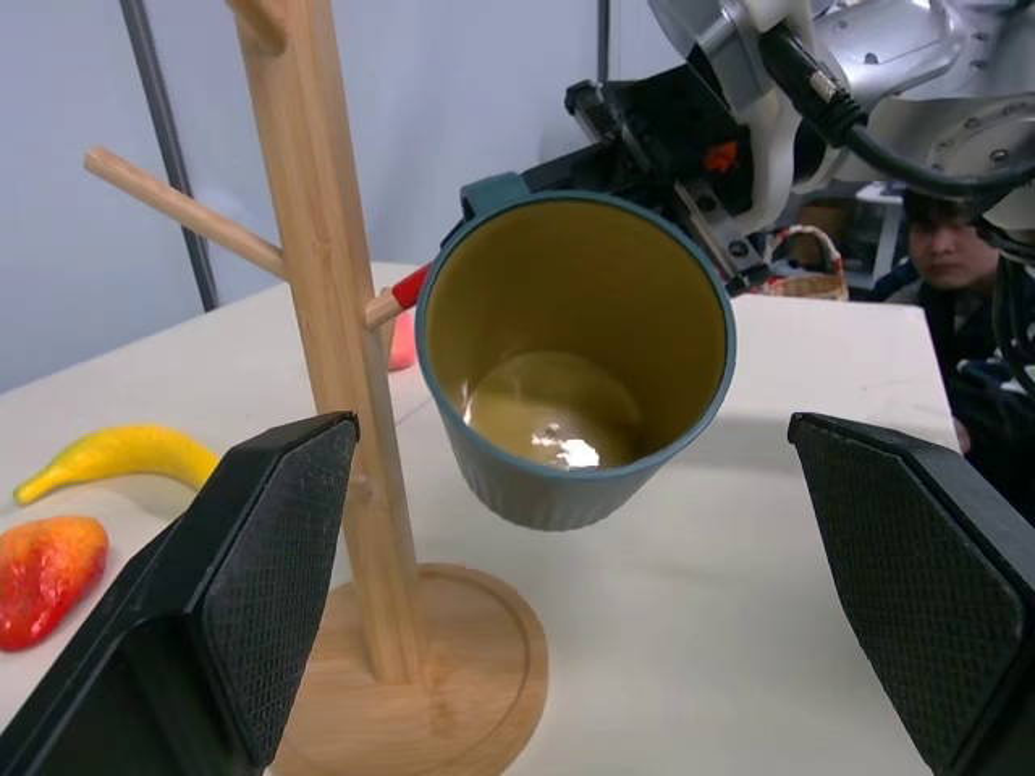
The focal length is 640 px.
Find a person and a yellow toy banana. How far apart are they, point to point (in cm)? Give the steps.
Person: pixel (953, 259), depth ≈ 105.0 cm
Yellow toy banana: pixel (114, 456), depth ≈ 43.9 cm
Offset in the image plane ≈ 103.7 cm
Depth offset = 105.0 − 43.9 = 61.1 cm
Distance = √(offset in the image plane² + depth offset²) = √(103.7² + 61.1²) = 120.4 cm
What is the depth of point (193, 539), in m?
0.064
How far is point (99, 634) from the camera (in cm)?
5.5
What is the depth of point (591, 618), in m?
0.310
